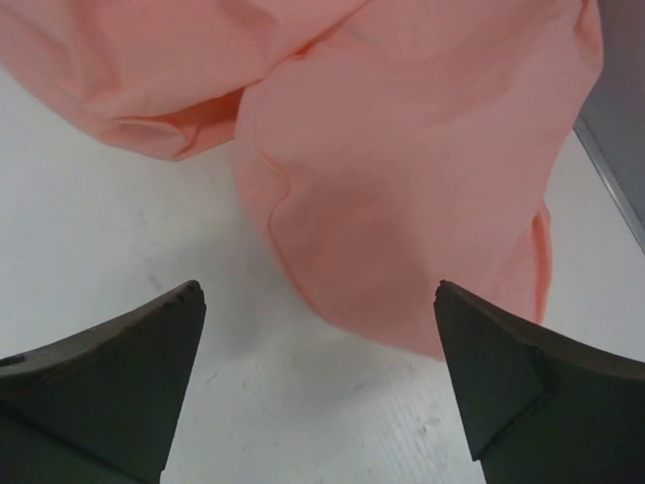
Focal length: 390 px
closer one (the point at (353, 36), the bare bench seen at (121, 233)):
point at (353, 36)
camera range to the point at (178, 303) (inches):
5
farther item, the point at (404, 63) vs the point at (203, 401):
point at (203, 401)
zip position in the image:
Zip not visible.
